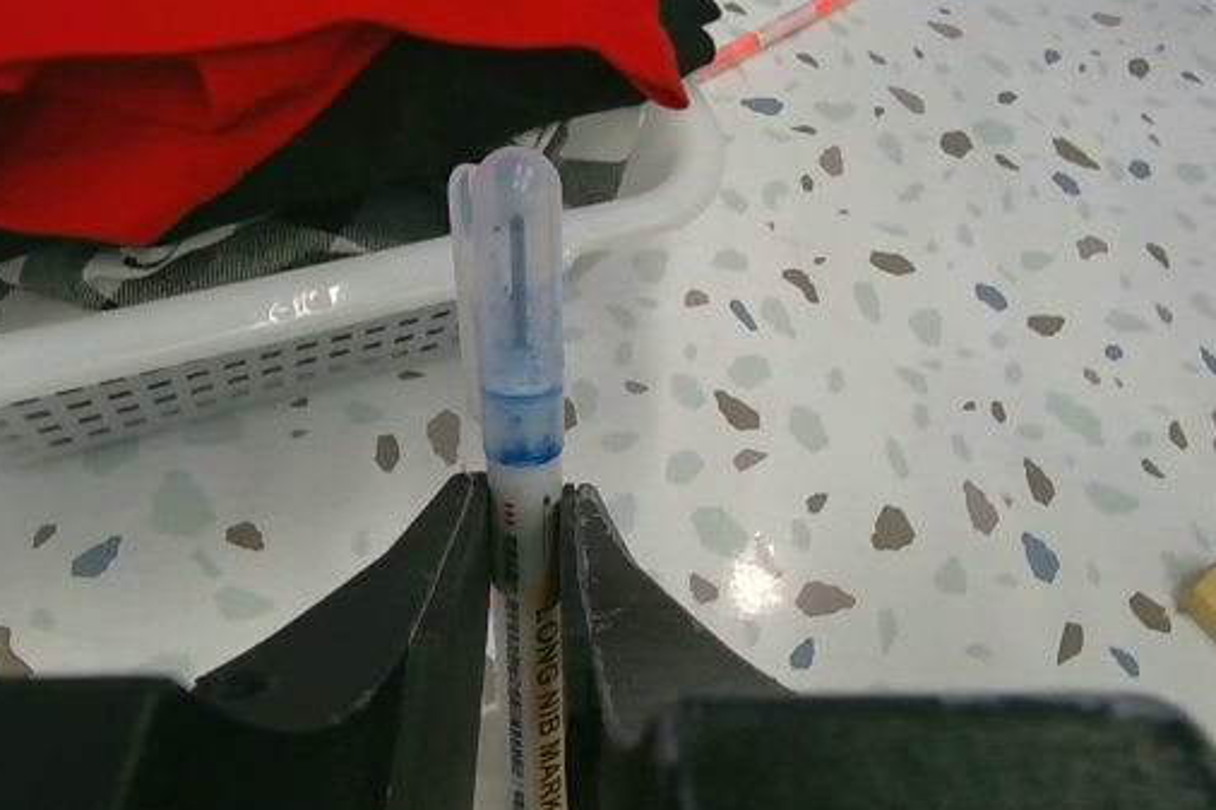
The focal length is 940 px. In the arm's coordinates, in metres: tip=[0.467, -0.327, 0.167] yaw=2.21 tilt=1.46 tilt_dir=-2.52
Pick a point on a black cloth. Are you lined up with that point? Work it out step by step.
Black cloth: at (431, 104)
Where the gripper would land, going straight down: (525, 501)
Offset right in the picture ≈ -0.024 m
Offset up in the picture ≈ 0.105 m
Picture right, in the arm's axes = (cos(yaw), sin(yaw)) = (cos(2.21), sin(2.21)) = (-0.597, 0.803)
Picture up, in the arm's axes = (-sin(yaw), cos(yaw)) = (-0.803, -0.597)
Move = offset right × picture right + offset up × picture up = -0.024 × (-0.597, 0.803) + 0.105 × (-0.803, -0.597) = (-0.070, -0.082) m
New position = tip + move = (0.467, -0.327) + (-0.070, -0.082) = (0.397, -0.409) m
Distance to move = √((-0.070)² + (-0.082)²) = 0.108 m
Lined up (within 0.02 m)? 0.108 ≥ 0.02, so no
